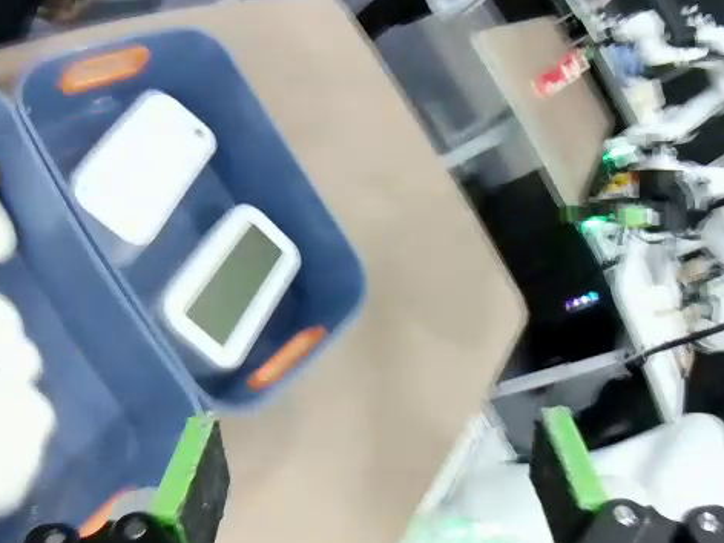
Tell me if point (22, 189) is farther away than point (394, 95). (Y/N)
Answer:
N
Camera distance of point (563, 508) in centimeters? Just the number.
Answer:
11.2
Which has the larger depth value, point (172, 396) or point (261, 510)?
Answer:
point (261, 510)
